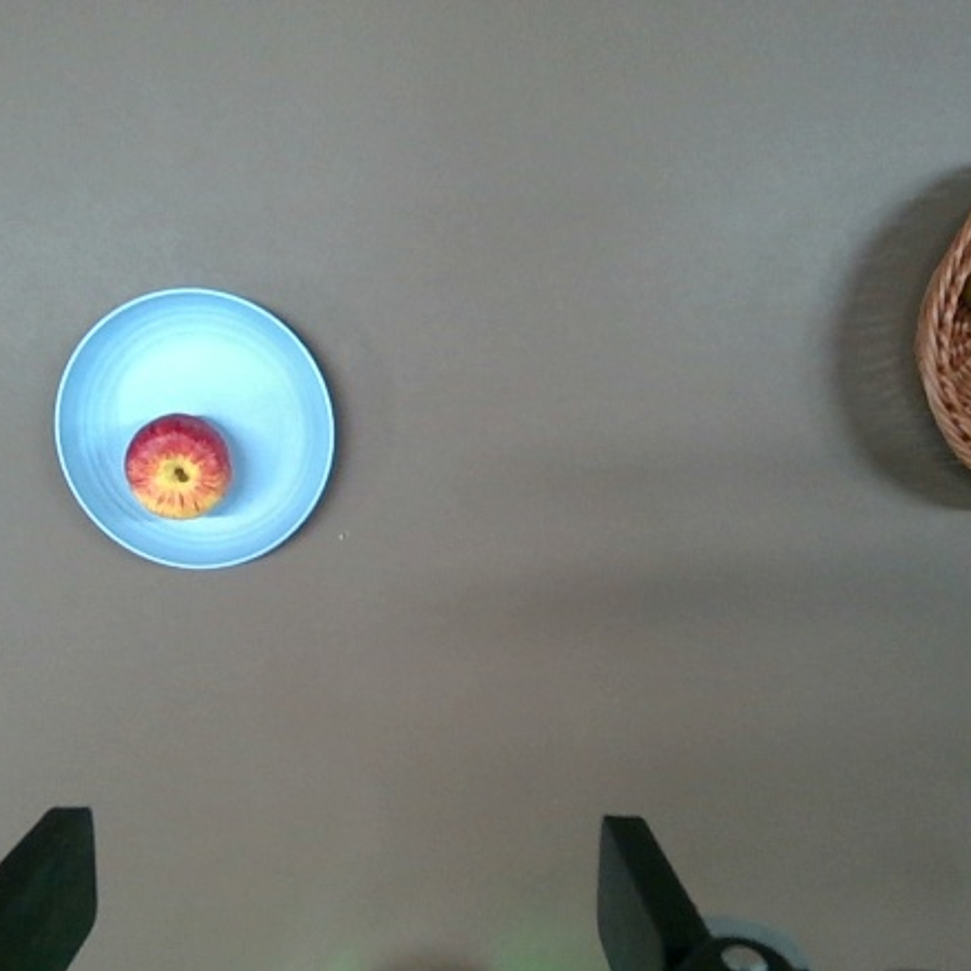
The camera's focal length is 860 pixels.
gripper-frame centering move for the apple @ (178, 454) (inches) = 5.5 to the left, 3.3 up
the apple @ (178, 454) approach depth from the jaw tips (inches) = 16.4
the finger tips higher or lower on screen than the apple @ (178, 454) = lower
